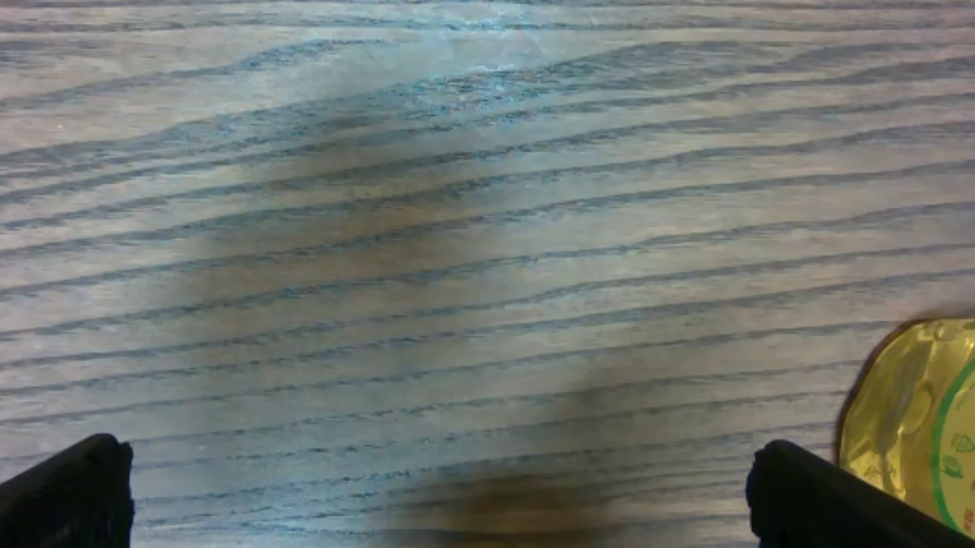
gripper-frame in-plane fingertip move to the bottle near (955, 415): 11.3 cm to the right, then 2.1 cm down
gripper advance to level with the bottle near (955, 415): 3.8 cm
